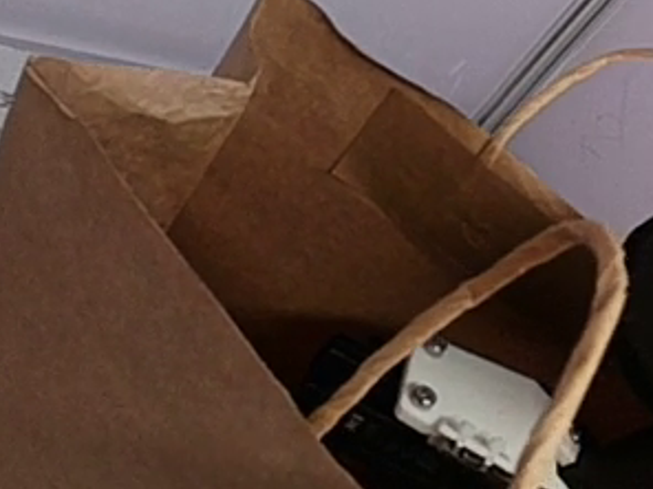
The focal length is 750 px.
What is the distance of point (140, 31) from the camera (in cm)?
70.1

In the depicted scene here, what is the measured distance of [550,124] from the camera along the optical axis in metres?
0.945

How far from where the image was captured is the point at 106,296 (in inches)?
6.93

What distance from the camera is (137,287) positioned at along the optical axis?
17.1 cm

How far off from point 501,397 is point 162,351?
10.6cm

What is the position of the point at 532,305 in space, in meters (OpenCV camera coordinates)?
(0.072, 0.022, 0.256)

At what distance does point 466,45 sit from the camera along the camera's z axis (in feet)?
2.901

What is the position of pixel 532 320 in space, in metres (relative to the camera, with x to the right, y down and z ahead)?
(0.073, 0.028, 0.259)

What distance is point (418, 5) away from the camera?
80.2cm

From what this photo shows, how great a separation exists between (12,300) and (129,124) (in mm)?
60

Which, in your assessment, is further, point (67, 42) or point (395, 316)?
point (67, 42)

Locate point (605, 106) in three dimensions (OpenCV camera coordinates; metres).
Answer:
(0.348, -0.174, 0.878)

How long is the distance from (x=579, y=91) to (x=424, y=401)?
799mm

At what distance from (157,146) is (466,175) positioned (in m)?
0.097

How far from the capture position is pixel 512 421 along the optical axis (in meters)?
0.215

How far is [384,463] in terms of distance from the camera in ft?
0.678

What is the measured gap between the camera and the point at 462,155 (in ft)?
0.761

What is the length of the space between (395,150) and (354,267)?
0.151ft

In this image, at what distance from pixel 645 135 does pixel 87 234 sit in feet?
2.627
